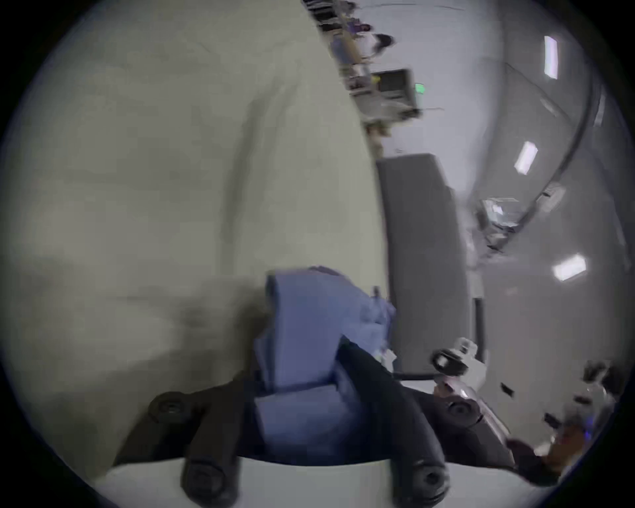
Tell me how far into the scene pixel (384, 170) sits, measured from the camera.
126.9 cm
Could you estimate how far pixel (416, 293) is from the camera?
92.9 cm
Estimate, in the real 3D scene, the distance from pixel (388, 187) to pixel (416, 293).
74.7 cm
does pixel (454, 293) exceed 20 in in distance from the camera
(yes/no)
yes
